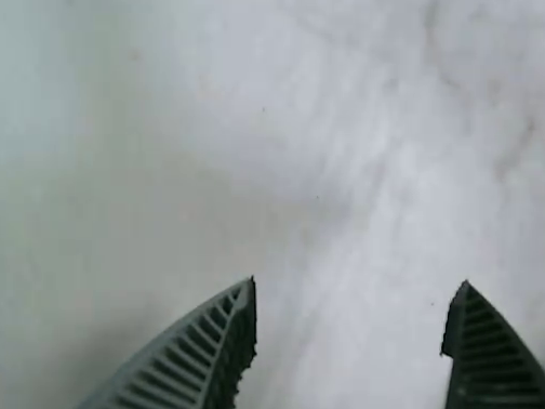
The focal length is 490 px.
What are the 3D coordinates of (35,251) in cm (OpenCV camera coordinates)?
(-8.2, 1.6, 17.0)

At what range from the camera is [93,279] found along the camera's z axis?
0.551 feet

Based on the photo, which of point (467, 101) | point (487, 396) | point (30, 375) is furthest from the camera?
point (30, 375)

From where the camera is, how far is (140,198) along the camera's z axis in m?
0.165

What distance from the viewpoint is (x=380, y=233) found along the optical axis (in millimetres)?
155

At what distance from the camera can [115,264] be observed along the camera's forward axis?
0.167m

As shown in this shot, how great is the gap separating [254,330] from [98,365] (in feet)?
0.250

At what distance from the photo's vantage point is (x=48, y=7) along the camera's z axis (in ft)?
0.551

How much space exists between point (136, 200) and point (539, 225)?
0.417 ft

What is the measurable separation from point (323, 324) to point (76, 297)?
8.4 centimetres

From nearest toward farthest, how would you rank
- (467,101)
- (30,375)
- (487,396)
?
(487,396), (467,101), (30,375)

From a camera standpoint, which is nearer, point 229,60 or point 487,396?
point 487,396

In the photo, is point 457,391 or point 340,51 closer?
point 457,391

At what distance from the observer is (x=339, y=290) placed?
6.17 inches

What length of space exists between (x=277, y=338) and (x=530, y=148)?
0.098 m

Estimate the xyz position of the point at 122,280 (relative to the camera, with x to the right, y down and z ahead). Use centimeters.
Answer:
(-5.0, 2.6, 16.6)

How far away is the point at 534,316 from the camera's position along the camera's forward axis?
149 mm

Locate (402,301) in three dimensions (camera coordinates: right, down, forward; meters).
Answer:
(0.041, 0.030, 0.154)

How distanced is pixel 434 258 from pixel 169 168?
90 millimetres

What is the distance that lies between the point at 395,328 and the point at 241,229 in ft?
0.188

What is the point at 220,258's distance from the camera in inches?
6.37

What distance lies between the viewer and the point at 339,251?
0.513 ft
